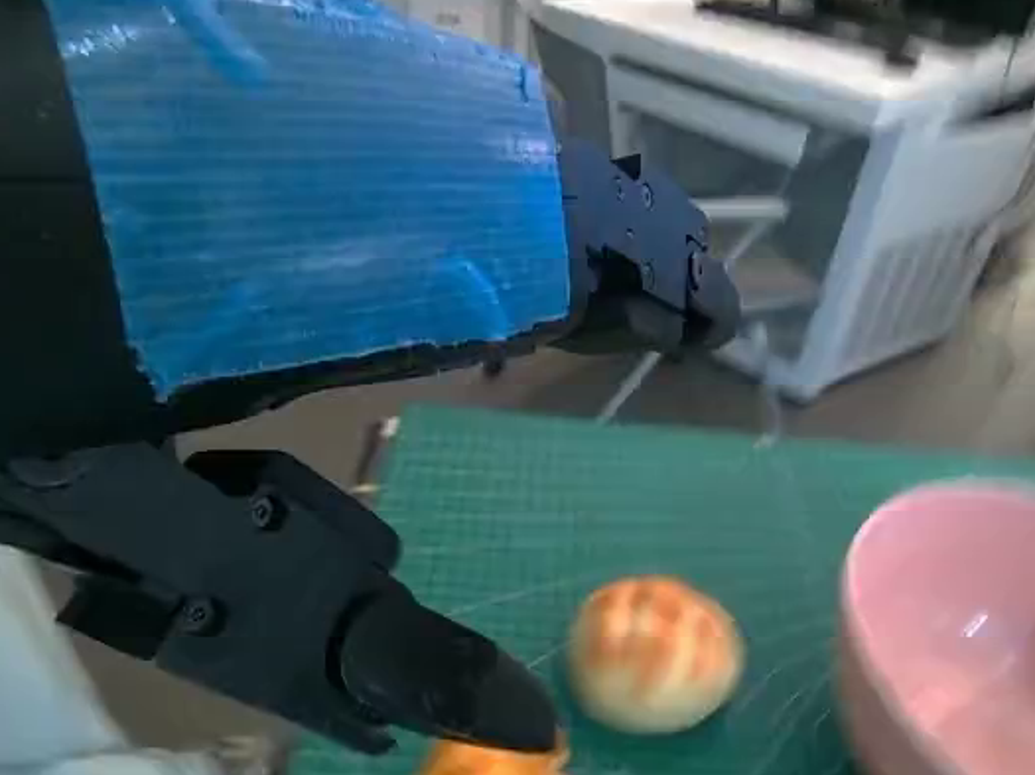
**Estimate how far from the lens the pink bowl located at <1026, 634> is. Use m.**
Around 0.381 m.

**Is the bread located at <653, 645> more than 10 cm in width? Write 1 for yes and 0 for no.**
0

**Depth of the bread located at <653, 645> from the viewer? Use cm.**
Around 33.4 cm.

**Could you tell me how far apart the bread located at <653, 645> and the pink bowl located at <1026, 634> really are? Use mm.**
I get 196 mm.

